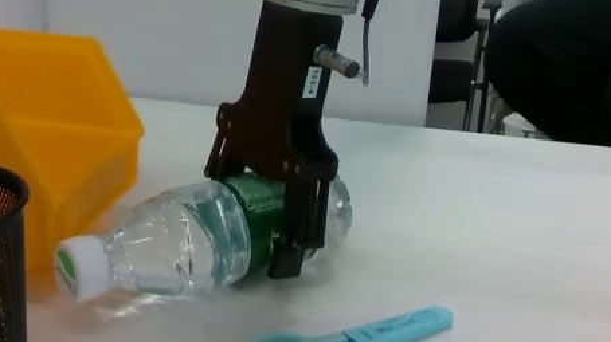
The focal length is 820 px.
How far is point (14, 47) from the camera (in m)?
0.542
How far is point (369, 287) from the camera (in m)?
0.480
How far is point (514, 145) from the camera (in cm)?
75.5
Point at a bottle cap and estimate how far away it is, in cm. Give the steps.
Location: (81, 260)
Opposite edges: (80, 238), (84, 301)
Size in pixels = √((84 - 80)² + (301 - 238)²) = 63 px
Real size ≈ 3.2 cm
Distance from the camera = focal length × real size / size in pixels = 820 × 3.2 / 63 = 41.7 cm
